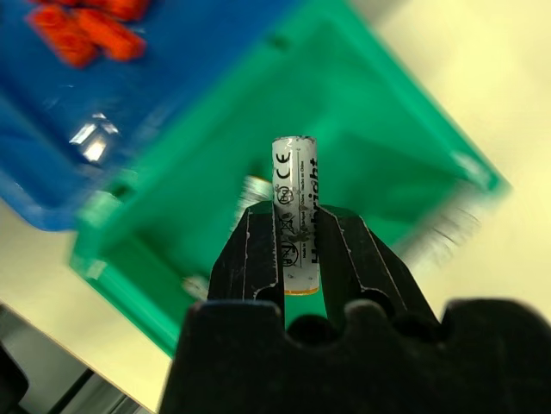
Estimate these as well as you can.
sensor-to-spot at 86,41 distance (cm) = 18.5
line length the spot at 86,41 to the spot at 257,243 (cm) = 17.8
the spot at 166,77 to the spot at 213,88 dist (cm) = 8.7
